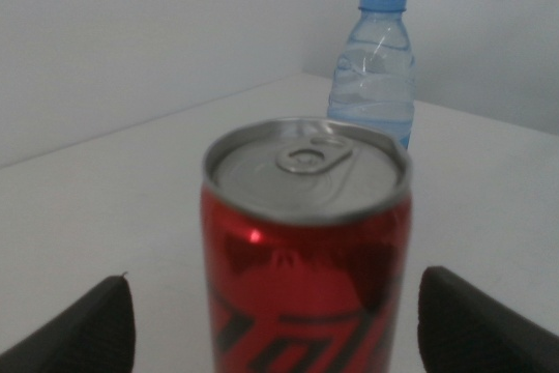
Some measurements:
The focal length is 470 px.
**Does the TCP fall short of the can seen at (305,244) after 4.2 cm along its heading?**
yes

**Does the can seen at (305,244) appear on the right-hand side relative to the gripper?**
yes

